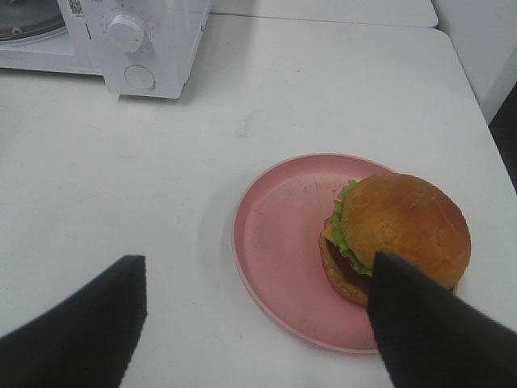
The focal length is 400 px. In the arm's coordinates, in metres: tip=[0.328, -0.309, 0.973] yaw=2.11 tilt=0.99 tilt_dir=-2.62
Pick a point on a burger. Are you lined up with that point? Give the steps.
Burger: at (396, 235)
Spot straight below the gripper: below the image
Offset right in the image ≈ 0.112 m
Offset up in the image ≈ 0.097 m
Image right, in the arm's axes = (cos(yaw), sin(yaw)) = (cos(2.11), sin(2.11)) = (-0.513, 0.858)
Image up, in the arm's axes = (-sin(yaw), cos(yaw)) = (-0.858, -0.513)
Move = offset right × image right + offset up × image up = 0.112 × (-0.513, 0.858) + 0.097 × (-0.858, -0.513) = (-0.141, 0.046) m
Target = tip + move = (0.328, -0.309) + (-0.141, 0.046) = (0.187, -0.263) m
Distance to move = √((-0.141)² + 0.046²) = 0.148 m
Lined up (within 0.02 m)? 0.148 ≥ 0.02, so no
